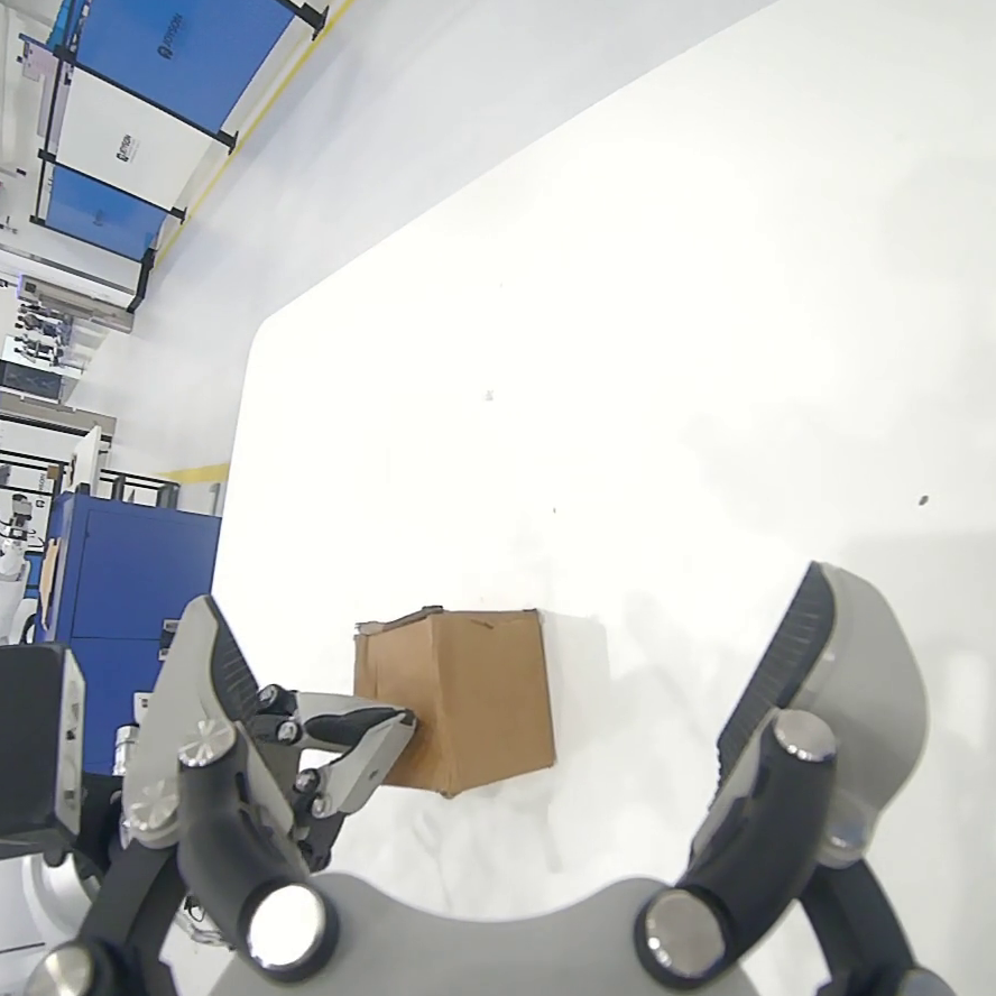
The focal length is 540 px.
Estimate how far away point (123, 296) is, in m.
4.958
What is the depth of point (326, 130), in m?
2.625
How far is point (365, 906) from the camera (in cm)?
6.0
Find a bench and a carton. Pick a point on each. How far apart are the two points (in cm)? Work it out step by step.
Bench: at (698, 335), depth: about 26.2 cm
Carton: at (462, 700), depth: about 26.5 cm
Offset across the image: about 21.2 cm
Depth offset = 26.5 - 26.2 = 0.3 cm
Straight-line distance = sqrt(offset across the image^2 + depth offset^2) = sqrt(21.2^2 + 0.3^2) = 21.2 cm
